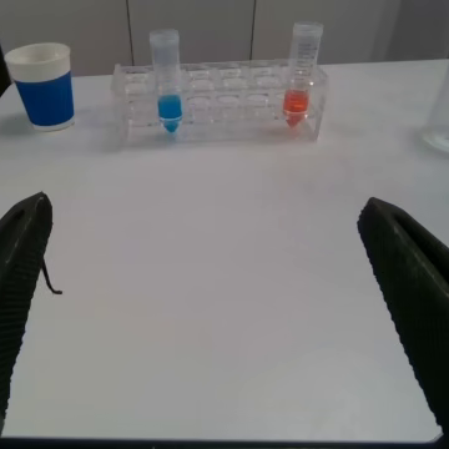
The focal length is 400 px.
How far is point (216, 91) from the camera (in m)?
0.450
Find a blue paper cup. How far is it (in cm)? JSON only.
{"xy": [38, 61], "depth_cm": 50.4}
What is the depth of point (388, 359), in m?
0.264
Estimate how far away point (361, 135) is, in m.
0.482
